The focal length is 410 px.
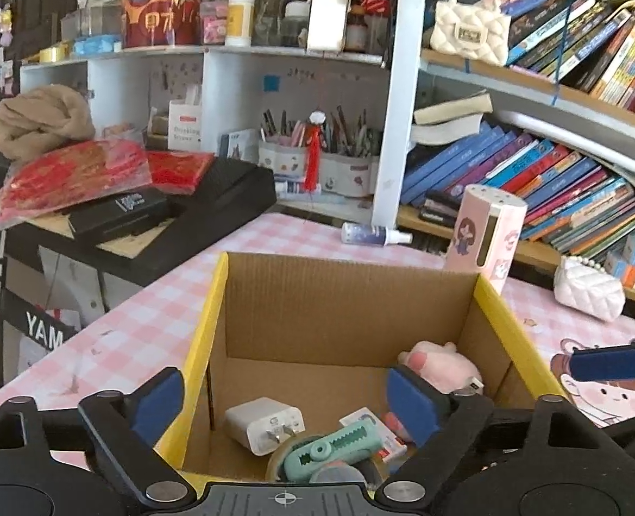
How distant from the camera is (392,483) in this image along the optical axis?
0.061 meters

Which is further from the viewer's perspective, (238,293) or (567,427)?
(238,293)

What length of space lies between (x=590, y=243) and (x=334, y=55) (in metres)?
0.582

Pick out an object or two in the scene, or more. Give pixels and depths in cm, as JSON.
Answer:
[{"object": "cardboard box", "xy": [209, 324], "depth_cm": 25.5}, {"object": "bookshelf", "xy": [557, 183], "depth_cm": 63.1}, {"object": "black keyboard", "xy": [204, 217], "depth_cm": 61.8}, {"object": "teal crocodile-shaped clip", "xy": [329, 449], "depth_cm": 24.3}, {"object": "spray bottle", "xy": [372, 233], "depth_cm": 65.7}, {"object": "white quilted purse", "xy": [590, 289], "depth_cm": 52.5}]

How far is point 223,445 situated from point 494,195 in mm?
399

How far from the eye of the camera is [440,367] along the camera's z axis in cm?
29.0

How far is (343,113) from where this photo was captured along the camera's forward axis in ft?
3.004

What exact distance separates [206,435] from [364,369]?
183mm

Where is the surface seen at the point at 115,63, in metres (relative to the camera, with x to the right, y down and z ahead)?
(-0.545, -0.549, 0.928)

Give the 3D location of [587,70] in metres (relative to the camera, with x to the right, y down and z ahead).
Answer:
(0.485, -0.335, 0.546)

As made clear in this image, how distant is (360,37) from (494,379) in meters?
0.630

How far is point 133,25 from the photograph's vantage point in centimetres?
73.7

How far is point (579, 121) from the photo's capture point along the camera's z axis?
0.627 meters

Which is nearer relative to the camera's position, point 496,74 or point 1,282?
point 496,74

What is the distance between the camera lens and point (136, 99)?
1.060 metres

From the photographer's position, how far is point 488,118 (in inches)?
25.97

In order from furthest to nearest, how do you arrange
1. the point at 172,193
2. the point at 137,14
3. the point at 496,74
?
the point at 137,14, the point at 172,193, the point at 496,74

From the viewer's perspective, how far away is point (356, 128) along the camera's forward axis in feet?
2.878
